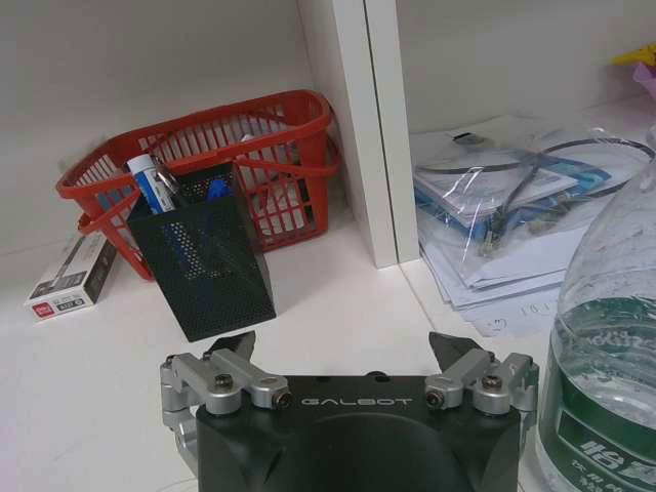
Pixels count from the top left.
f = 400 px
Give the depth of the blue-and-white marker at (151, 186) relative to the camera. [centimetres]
29
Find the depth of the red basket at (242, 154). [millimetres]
331
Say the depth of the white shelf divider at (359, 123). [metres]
0.28
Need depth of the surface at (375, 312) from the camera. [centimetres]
30
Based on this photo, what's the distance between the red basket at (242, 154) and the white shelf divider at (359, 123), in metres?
0.11
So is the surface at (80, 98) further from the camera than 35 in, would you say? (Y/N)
N
